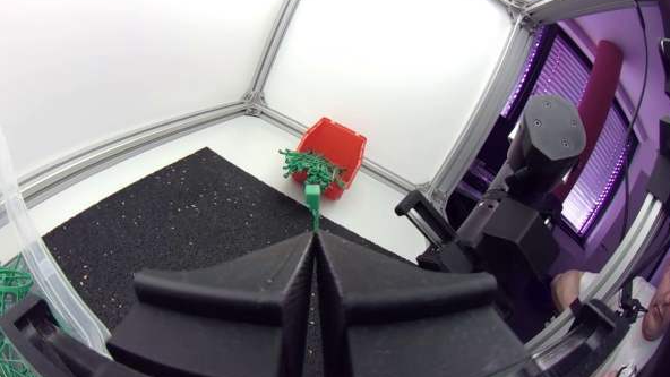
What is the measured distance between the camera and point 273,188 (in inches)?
20.93

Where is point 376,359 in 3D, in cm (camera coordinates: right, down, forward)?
(0.7, 2.5, 3.2)

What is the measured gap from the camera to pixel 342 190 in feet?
1.984

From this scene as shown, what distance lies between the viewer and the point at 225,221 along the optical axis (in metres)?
0.396

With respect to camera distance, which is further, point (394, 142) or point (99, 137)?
point (394, 142)

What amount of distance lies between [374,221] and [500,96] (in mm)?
567

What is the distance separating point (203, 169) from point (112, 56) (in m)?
0.294

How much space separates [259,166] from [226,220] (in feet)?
0.745

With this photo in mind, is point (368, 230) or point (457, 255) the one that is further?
point (368, 230)

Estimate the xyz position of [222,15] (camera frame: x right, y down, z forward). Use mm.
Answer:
(-270, -421, 477)

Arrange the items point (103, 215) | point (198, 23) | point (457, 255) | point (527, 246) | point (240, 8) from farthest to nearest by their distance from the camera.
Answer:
point (240, 8)
point (198, 23)
point (103, 215)
point (457, 255)
point (527, 246)

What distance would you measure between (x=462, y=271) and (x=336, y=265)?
14.9cm

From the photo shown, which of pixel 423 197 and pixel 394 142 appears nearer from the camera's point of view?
pixel 423 197

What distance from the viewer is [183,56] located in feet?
1.473

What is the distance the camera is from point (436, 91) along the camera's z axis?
73.0 centimetres

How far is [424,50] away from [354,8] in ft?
0.850

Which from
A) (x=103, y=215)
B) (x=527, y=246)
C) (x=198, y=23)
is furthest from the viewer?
(x=198, y=23)

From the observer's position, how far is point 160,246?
291 mm

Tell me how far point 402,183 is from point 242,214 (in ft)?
1.914

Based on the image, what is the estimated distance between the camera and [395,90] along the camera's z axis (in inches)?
29.79

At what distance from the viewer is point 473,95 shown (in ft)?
2.320

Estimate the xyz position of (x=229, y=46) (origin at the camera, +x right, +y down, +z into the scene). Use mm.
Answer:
(-285, -384, 580)

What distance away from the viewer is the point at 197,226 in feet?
1.165
